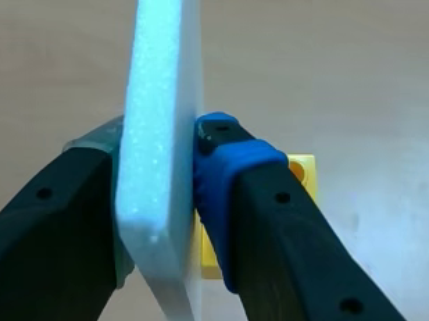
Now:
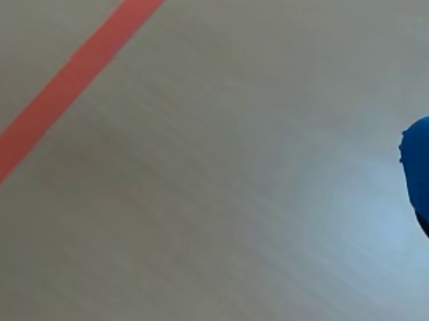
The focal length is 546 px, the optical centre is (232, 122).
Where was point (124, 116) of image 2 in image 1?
out of view
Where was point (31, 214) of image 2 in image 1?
out of view
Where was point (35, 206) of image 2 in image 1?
out of view
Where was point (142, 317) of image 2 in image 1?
out of view
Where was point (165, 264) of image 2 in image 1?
out of view
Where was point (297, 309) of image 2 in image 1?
out of view
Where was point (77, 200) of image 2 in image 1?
out of view
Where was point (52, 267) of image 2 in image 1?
out of view
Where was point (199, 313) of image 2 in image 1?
out of view
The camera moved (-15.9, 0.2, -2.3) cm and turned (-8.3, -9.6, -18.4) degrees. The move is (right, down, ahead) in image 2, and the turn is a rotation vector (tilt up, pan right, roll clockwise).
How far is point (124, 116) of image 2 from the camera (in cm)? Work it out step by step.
In image 1: out of view, so can't triangulate
Depth ≈ 30.8 cm
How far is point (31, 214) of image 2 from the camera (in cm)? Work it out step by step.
In image 1: out of view, so can't triangulate
Depth ≈ 28.5 cm
